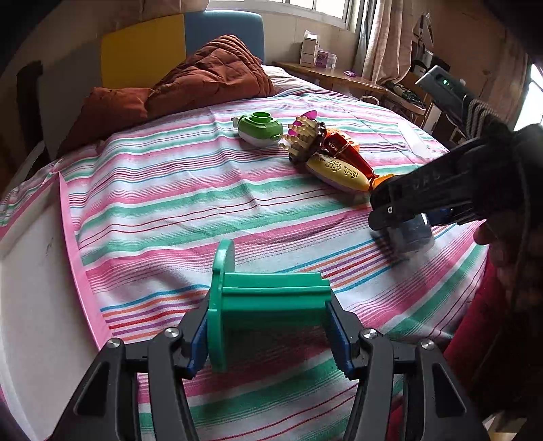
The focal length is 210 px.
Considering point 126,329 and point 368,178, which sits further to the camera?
point 368,178

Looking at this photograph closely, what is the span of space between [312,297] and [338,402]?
0.073 metres

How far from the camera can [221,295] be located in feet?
0.297

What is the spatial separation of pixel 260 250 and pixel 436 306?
0.167 meters

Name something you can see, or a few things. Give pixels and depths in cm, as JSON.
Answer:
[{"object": "teal plastic flanged spool", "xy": [268, 302], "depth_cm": 9.4}, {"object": "striped bedspread", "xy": [170, 210], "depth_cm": 17.6}]

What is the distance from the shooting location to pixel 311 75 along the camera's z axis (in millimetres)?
746

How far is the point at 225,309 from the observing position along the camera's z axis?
0.294 feet

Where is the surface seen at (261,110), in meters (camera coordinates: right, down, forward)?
(-0.015, -0.241, 0.344)

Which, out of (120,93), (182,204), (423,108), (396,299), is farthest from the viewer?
(423,108)

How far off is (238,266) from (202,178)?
0.113 metres

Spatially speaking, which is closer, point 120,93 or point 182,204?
point 182,204

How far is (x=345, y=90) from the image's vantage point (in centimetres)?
82.4

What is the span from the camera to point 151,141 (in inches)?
10.10

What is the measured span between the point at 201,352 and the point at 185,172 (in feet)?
0.637

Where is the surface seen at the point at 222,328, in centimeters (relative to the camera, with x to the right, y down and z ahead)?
(-2.1, 4.1, 8.6)

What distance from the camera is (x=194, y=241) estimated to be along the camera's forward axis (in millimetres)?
158

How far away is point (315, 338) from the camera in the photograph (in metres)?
0.118

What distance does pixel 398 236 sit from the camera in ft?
0.491
